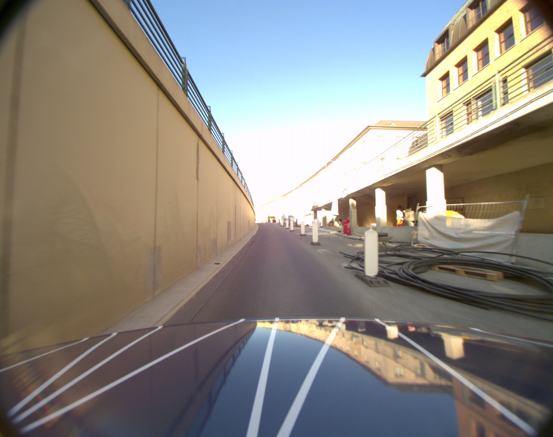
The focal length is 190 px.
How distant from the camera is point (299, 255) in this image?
8.56m

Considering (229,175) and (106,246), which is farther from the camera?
(229,175)

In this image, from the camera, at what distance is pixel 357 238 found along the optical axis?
1375 centimetres

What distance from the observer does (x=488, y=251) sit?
19.4ft

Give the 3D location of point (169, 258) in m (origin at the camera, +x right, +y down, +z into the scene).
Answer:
(-2.32, 0.80, 4.16)

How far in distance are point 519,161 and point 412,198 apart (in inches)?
357

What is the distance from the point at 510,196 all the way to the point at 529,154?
11.8 feet

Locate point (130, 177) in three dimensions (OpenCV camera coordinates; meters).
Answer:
(-2.33, -0.69, 3.08)

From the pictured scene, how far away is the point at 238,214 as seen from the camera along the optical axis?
12551mm

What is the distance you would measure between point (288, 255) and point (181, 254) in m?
4.74

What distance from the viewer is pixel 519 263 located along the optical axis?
5.05m

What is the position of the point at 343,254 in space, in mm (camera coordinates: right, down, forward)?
(2856, 1471, 8453)

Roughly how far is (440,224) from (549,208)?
4.81 metres

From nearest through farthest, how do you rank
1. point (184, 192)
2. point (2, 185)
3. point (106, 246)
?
1. point (2, 185)
2. point (106, 246)
3. point (184, 192)

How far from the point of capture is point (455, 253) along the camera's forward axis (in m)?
6.87

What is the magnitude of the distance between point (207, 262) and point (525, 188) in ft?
46.1

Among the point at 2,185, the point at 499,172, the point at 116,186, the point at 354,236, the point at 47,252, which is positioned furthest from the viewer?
the point at 354,236

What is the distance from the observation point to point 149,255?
352 cm

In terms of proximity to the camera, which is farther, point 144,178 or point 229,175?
point 229,175

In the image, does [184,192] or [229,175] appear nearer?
[184,192]

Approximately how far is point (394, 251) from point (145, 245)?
29.9ft

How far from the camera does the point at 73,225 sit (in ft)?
7.23

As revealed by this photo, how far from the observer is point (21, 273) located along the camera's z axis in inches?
68.8
